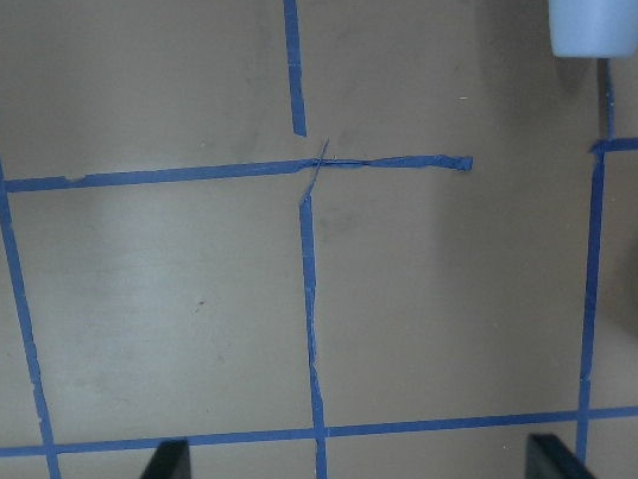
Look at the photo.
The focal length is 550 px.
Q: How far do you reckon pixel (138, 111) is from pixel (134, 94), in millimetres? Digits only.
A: 13
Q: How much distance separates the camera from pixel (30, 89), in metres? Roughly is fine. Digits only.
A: 0.43
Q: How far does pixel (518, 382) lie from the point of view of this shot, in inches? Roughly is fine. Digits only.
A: 19
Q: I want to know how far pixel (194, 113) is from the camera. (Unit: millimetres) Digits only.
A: 435
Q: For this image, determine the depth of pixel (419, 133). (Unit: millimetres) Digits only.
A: 441
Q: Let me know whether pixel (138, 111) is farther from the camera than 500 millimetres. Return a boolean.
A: false
